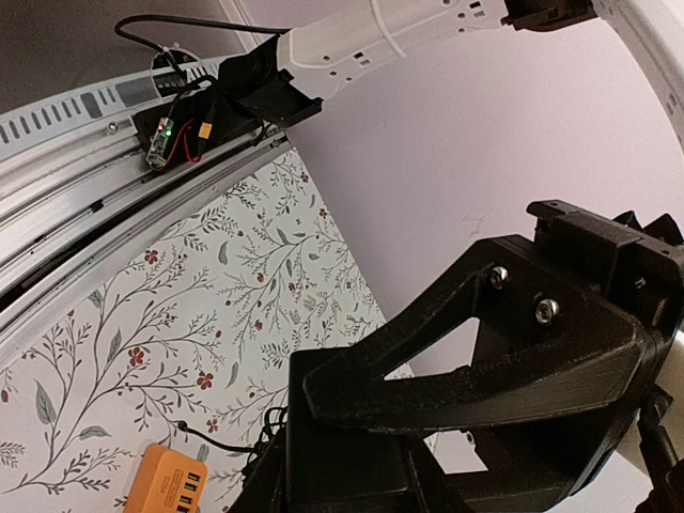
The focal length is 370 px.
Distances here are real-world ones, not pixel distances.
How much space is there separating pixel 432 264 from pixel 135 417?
52.6 cm

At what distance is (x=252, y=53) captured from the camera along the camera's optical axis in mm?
307

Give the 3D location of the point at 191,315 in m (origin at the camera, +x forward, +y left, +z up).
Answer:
(0.330, 0.147, -0.060)

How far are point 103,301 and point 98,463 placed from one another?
13.3cm

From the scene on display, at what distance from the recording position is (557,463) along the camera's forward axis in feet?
0.292

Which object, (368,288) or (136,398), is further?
(368,288)

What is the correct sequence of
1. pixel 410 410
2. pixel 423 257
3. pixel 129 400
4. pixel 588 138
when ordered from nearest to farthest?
1. pixel 410 410
2. pixel 129 400
3. pixel 588 138
4. pixel 423 257

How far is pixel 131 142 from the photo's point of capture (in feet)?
0.995

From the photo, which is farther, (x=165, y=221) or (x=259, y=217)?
(x=259, y=217)

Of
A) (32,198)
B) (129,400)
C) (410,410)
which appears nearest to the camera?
(410,410)

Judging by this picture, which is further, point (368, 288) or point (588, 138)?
point (368, 288)

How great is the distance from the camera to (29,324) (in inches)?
7.71

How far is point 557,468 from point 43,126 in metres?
0.390

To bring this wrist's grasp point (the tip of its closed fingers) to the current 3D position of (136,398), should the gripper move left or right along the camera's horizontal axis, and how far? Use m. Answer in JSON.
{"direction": "left", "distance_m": 0.176}

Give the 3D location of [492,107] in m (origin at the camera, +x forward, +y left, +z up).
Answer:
(0.471, -0.216, 0.213)

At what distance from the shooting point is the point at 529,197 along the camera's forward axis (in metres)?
0.516

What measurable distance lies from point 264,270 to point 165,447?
0.782 feet

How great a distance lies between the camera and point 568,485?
84 mm

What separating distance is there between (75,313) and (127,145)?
0.166 metres

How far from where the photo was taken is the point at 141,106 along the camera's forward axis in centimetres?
31.5

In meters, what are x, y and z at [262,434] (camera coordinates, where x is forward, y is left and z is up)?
(0.363, 0.090, -0.199)

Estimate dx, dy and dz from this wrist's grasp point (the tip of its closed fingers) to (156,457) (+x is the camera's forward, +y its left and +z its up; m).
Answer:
(0.141, 0.151, -0.110)

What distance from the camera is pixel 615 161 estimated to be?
1.430 ft

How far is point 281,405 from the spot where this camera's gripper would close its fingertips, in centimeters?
33.9

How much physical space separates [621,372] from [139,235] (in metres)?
0.345

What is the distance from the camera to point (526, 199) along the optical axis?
20.50 inches

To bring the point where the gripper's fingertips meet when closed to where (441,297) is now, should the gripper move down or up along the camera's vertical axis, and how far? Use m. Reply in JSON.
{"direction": "up", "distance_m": 0.041}
